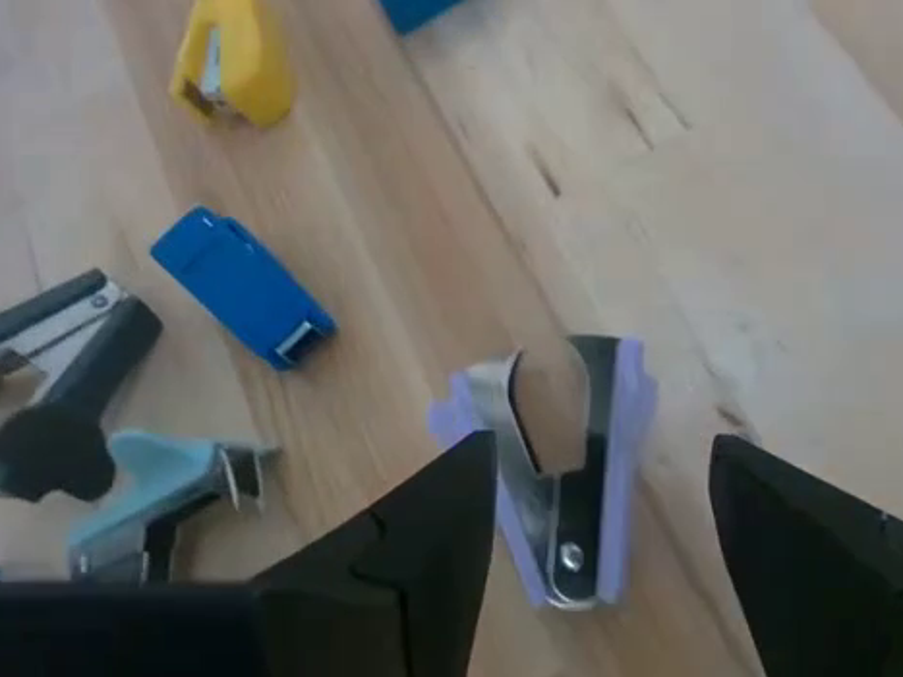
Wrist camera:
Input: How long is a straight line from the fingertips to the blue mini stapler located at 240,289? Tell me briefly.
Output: Something like 9 cm.
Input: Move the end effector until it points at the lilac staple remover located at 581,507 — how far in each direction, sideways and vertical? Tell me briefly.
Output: Approximately 0 cm left and 2 cm down.
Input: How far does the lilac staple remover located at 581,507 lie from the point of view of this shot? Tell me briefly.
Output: The camera is 13 cm from the lilac staple remover located at 581,507.
